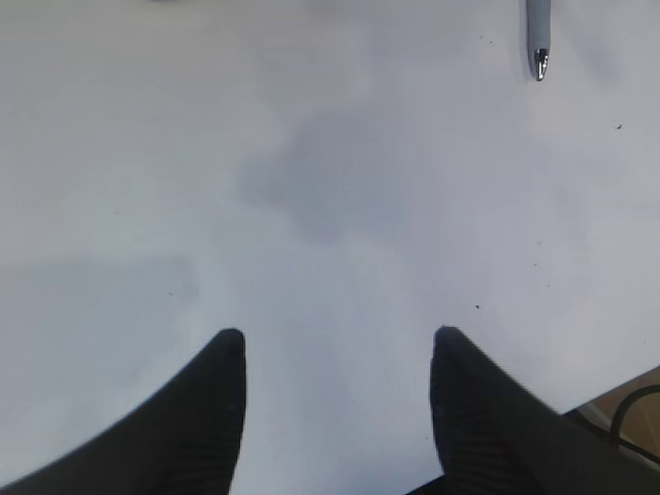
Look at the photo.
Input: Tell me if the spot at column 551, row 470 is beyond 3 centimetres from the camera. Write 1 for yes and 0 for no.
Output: 1
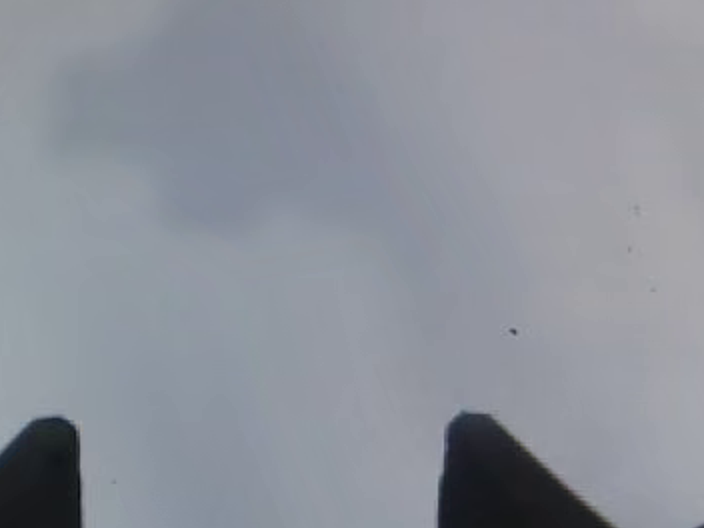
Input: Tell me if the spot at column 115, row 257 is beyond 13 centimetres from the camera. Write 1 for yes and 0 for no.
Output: 1
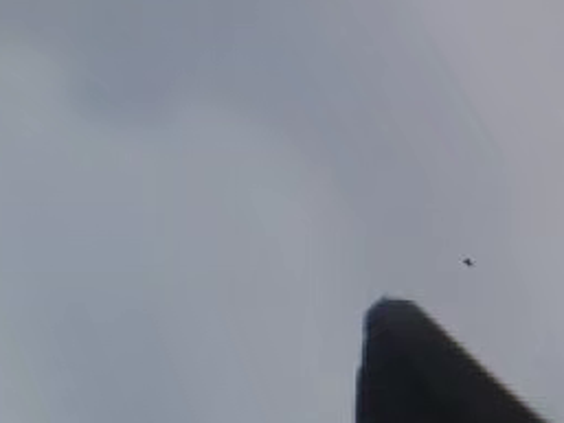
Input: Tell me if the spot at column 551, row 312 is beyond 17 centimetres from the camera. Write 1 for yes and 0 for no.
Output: 1
